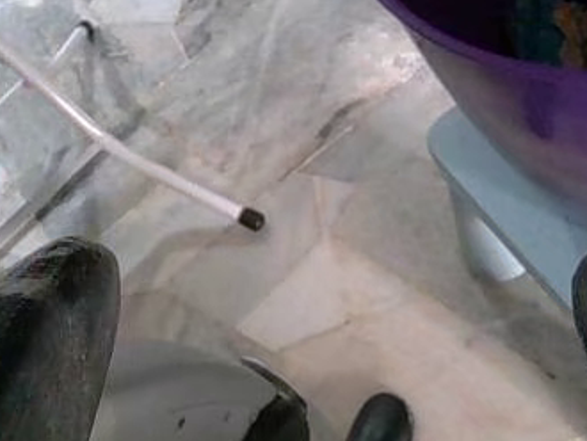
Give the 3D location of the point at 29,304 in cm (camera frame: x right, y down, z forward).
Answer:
(-2.8, 0.9, 7.5)

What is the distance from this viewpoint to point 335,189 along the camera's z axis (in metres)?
0.93

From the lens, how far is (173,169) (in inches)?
41.96

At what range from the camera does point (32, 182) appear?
1208mm

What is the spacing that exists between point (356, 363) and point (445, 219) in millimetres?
198

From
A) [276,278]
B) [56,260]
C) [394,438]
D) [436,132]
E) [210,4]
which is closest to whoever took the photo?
[56,260]

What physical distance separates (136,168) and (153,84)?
16.2 centimetres

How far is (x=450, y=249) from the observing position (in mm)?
833

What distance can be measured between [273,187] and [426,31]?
697 mm

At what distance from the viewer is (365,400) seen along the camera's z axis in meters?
0.81

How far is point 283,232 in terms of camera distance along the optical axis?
94.5 centimetres

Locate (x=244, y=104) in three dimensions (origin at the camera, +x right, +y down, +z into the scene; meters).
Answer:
(-0.072, -0.170, 1.054)

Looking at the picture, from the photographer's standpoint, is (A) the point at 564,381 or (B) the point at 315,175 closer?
(A) the point at 564,381

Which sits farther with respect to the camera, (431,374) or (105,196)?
(105,196)

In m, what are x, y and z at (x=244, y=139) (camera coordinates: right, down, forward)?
(-0.070, -0.115, 1.029)

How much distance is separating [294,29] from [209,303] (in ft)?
1.38

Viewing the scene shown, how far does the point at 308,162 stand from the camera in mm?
966

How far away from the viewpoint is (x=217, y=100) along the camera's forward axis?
42.64 inches

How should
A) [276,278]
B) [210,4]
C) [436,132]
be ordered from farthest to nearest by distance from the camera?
[210,4] → [276,278] → [436,132]

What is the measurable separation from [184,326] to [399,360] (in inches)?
12.03

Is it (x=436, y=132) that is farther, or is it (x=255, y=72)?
(x=255, y=72)

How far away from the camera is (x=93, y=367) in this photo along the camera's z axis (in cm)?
9.0

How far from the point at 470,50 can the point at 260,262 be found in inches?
27.05
